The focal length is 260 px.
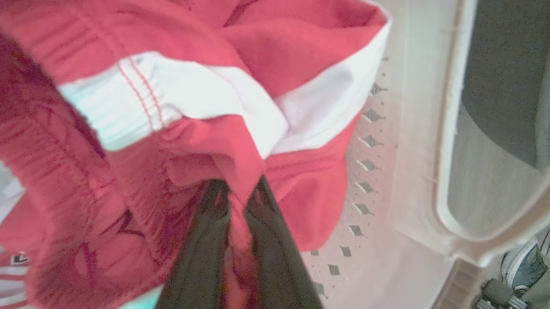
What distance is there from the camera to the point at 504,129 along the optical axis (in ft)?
0.810

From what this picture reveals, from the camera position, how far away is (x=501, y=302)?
279mm

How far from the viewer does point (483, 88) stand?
9.69 inches

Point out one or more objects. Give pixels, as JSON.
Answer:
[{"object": "clothing", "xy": [173, 95]}, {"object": "basket", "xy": [409, 90]}]

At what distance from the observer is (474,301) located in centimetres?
28.9

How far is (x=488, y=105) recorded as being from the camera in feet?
0.825
